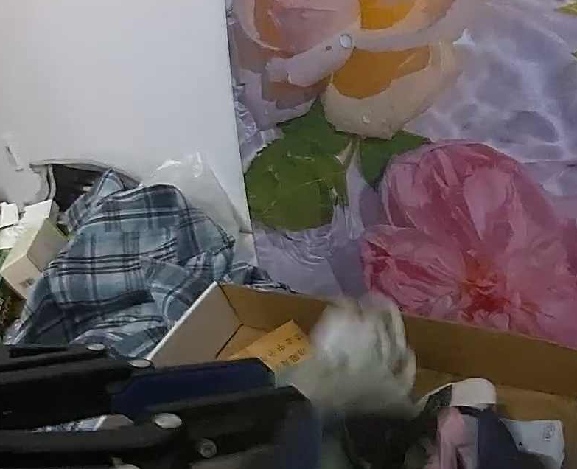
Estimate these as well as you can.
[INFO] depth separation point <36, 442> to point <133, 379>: 50 millimetres
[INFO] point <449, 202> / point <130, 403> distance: 177 millimetres
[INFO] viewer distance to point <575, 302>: 187 millimetres
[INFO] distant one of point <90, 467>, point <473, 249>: Point <473, 249>
